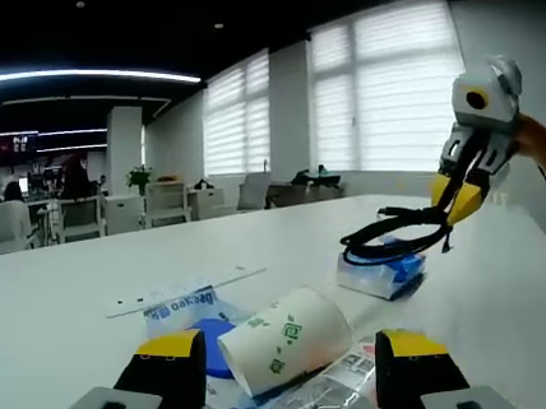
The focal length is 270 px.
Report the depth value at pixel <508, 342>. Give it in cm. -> 17.9 centimeters
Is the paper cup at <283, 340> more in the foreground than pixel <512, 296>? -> Yes
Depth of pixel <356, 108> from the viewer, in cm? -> 246.5 centimeters
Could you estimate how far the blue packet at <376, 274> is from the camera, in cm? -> 36.1 centimeters
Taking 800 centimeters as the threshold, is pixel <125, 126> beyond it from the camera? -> No
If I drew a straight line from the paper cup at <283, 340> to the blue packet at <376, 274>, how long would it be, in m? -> 0.240 meters
